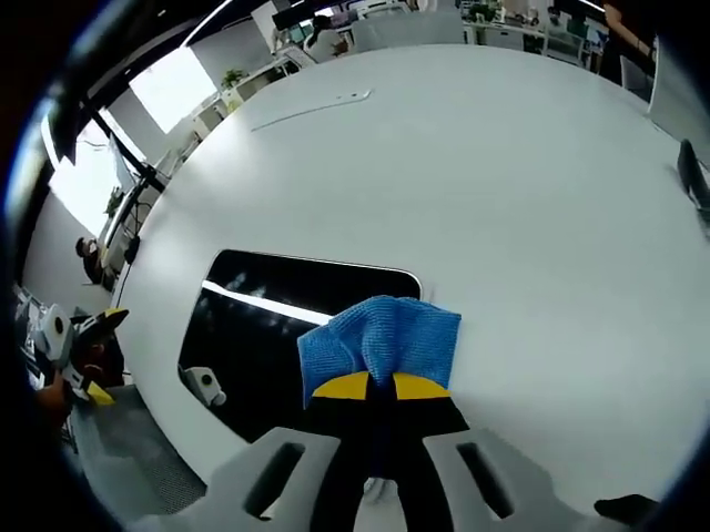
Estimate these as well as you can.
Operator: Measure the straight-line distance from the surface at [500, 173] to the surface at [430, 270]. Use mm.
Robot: 124
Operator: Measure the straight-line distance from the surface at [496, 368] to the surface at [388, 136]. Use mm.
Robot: 260
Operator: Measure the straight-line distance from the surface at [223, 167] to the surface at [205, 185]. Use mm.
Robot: 51
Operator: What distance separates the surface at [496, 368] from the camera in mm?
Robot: 117
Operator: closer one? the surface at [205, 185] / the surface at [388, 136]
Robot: surface at [388, 136]
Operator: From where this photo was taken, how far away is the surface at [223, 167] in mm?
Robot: 372
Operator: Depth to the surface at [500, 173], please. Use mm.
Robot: 180
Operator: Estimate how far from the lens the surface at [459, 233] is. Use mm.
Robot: 164
